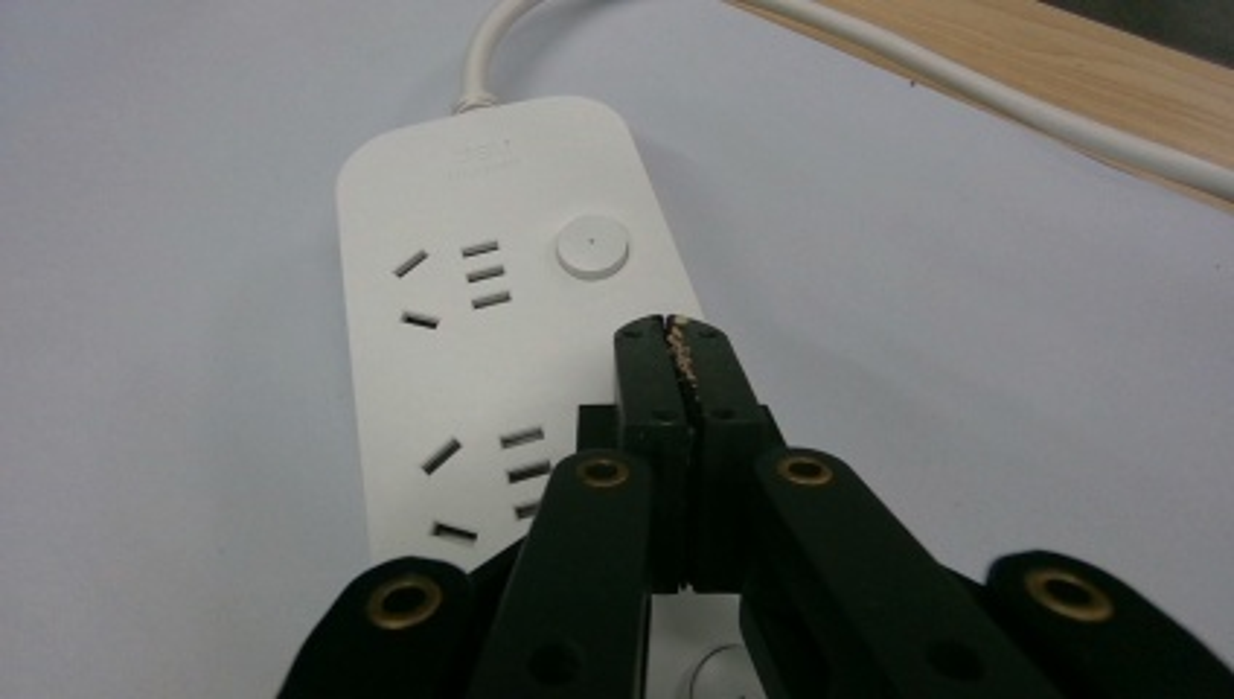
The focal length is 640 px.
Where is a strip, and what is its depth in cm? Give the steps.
Location: (438, 219)
Endpoints: (351, 348), (702, 313)
Span in pixels = sqrt((702 - 351)**2 + (348 - 313)**2) = 353 px
Real span ~ 6.7 cm
Distance = focal length * real span / span in pixels = 640 * 6.7 / 353 = 12.1 cm
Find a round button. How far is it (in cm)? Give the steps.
Location: (592, 246)
Endpoints: (557, 247), (627, 247)
Span in pixels = 627 - 557 = 70 px
Real span ~ 1.4 cm
Distance = focal length * real span / span in pixels = 640 * 1.4 / 70 = 12.8 cm
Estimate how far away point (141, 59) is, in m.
0.21
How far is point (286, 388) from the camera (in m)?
0.15
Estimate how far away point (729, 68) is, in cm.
19.7
